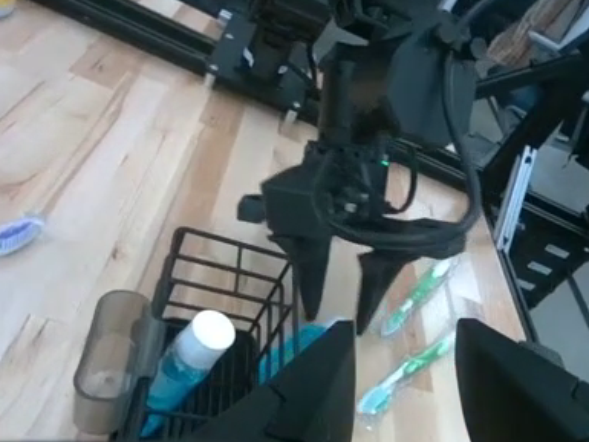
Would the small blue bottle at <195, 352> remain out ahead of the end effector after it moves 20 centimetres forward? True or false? False.
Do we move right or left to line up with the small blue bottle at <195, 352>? Left.
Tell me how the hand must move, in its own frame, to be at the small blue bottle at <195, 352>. Left: 9.5 centimetres; down: 7.5 centimetres; forward: 11.6 centimetres.
